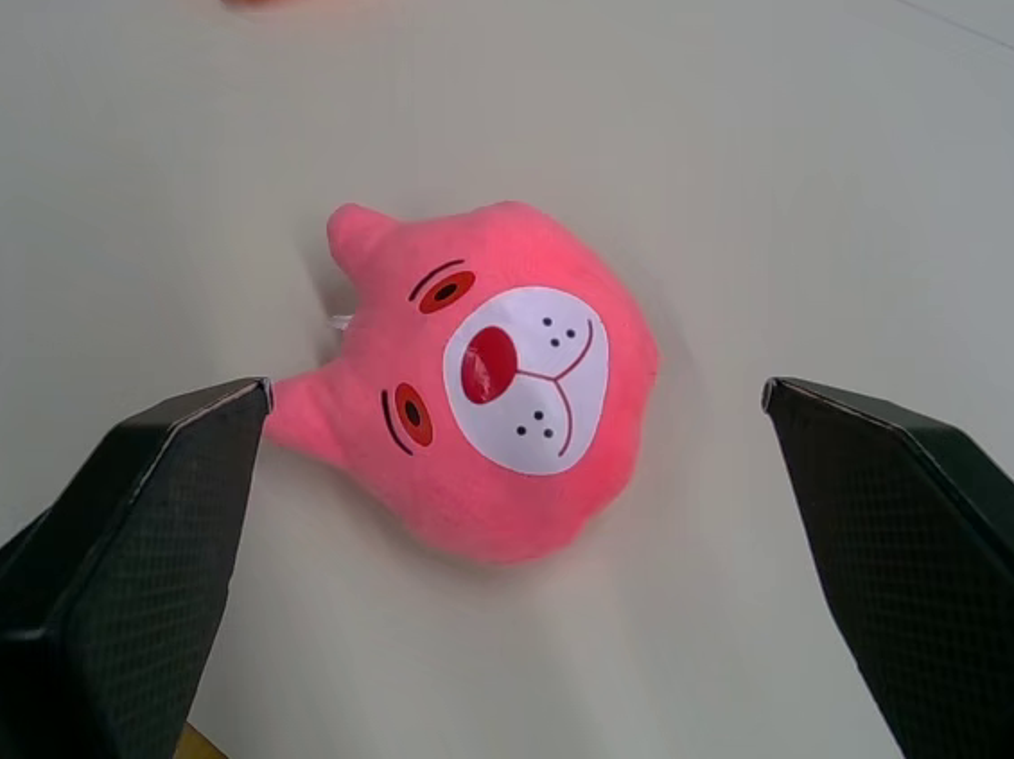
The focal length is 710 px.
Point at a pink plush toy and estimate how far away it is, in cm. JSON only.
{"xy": [481, 395], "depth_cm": 17.9}
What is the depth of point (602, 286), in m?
0.198
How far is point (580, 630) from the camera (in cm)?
20.6
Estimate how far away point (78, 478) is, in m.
0.068
